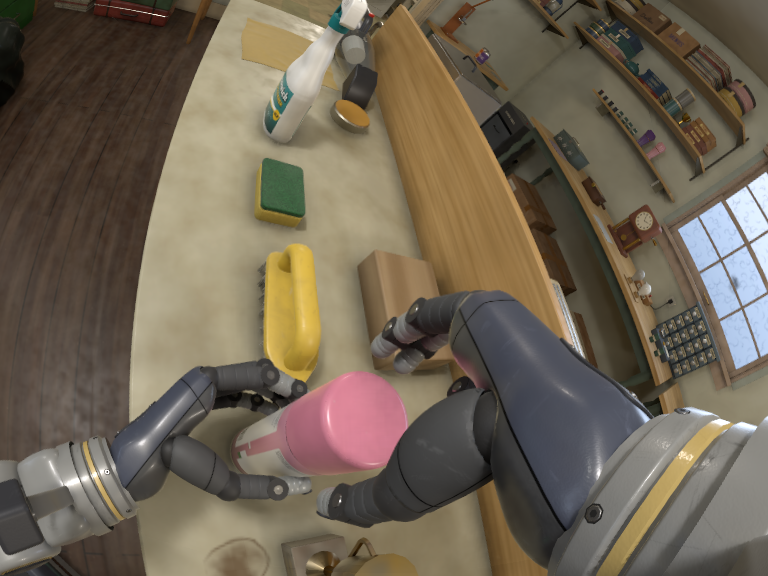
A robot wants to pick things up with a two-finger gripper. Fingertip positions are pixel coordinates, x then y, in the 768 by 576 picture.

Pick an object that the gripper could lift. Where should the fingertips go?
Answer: [[246, 200], [304, 223]]

